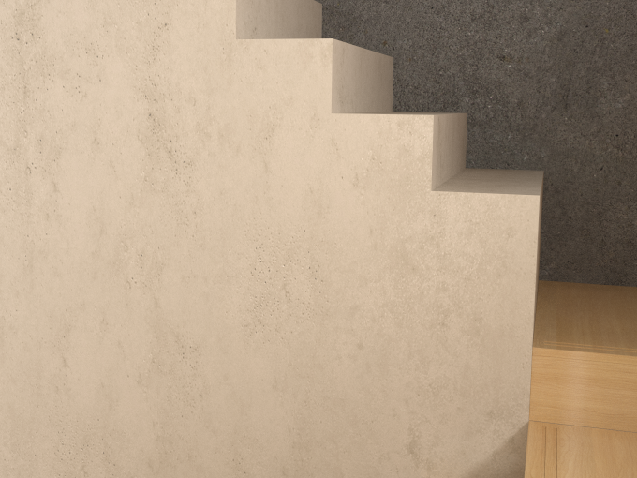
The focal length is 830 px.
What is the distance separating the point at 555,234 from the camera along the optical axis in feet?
8.86

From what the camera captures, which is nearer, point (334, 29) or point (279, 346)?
point (279, 346)

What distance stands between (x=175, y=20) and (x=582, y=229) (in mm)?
1441

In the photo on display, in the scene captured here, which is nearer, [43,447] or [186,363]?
[186,363]

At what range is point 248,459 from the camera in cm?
223

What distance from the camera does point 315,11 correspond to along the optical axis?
8.91ft

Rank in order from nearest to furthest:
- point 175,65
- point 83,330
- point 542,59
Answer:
point 175,65, point 83,330, point 542,59

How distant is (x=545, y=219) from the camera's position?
2702mm

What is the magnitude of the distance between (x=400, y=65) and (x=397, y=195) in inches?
34.8

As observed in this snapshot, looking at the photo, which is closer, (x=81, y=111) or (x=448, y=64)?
(x=81, y=111)

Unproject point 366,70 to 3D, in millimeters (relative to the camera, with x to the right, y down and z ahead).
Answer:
(139, -484, 2375)

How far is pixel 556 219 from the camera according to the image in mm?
2692

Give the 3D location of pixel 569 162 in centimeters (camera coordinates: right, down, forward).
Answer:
(80, -24, 265)

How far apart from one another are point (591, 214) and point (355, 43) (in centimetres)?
95

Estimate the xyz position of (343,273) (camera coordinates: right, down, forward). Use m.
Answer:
(0.06, 0.08, 2.08)

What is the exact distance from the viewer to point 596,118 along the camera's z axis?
103 inches

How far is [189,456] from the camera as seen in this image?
227 cm

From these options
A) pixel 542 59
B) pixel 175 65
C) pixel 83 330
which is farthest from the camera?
pixel 542 59

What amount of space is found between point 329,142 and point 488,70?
0.88 metres

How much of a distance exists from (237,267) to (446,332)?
555mm

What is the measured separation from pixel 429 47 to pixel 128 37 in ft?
3.42

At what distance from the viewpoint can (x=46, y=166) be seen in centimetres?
226

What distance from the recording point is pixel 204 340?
221 cm
